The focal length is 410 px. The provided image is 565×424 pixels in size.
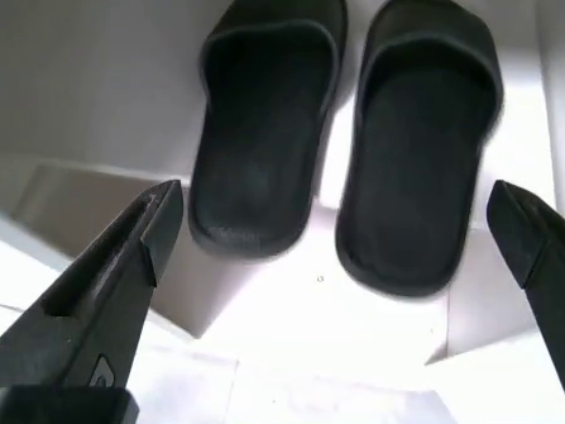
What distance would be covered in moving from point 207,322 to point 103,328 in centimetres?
34.0

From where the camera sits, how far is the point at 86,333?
74 mm

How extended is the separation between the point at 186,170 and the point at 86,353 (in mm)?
187

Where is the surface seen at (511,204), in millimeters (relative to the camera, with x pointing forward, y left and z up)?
(106, -61, 2)

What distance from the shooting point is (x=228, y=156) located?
0.750ft

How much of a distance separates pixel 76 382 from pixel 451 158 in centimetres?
19.0

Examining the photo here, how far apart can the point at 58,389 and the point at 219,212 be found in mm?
157

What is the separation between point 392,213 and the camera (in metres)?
0.201

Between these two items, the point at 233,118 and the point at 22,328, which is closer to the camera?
the point at 22,328

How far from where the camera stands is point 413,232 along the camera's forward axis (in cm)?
19.6

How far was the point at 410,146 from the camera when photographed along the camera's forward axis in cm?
21.0

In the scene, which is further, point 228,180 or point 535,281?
point 228,180

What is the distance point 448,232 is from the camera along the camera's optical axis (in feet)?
0.637

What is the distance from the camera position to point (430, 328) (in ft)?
1.263

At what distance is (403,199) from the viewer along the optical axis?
202mm

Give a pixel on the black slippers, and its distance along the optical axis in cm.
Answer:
(413, 152), 20.9 cm

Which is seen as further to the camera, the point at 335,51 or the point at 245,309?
the point at 245,309

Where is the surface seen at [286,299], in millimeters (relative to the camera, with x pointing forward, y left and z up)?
(408, -4, -86)
